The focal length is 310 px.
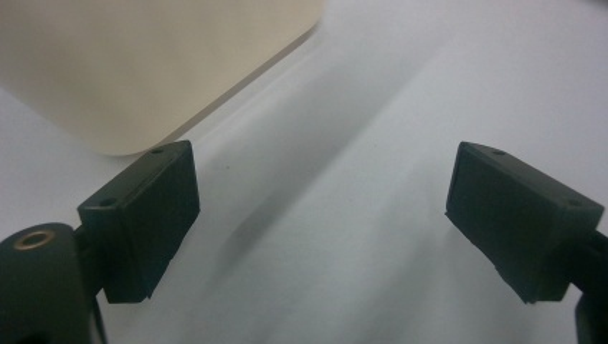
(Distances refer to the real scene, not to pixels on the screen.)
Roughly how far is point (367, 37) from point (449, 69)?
0.04 metres

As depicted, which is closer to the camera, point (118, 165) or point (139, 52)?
point (139, 52)

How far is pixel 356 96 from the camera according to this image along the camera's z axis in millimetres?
137

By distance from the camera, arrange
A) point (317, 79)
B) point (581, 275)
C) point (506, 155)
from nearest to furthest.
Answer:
point (581, 275) → point (506, 155) → point (317, 79)

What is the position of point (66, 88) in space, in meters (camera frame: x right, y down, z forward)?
(-0.065, -0.023, 0.085)

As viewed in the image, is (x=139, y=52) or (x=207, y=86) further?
(x=207, y=86)

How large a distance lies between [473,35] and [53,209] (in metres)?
0.20

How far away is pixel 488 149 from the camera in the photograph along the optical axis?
8.5cm

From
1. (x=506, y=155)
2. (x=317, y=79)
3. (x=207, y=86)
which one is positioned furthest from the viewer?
(x=317, y=79)

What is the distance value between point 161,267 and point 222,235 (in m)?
0.03

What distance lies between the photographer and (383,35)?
6.13 inches

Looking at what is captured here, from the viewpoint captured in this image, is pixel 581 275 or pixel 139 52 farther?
pixel 139 52

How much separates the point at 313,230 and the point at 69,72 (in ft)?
0.28

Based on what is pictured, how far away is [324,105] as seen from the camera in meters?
0.14

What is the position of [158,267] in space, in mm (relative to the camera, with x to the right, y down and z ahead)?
(-34, 23, 74)

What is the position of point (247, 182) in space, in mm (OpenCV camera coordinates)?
(-21, 4, 117)

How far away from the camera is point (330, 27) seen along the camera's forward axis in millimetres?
160

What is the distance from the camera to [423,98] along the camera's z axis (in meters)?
0.14

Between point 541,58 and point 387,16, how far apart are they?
75 mm

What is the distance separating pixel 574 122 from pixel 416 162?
70 millimetres

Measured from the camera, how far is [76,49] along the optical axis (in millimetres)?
78

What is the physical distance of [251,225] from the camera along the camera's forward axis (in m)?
0.11

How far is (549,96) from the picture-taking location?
0.436 ft
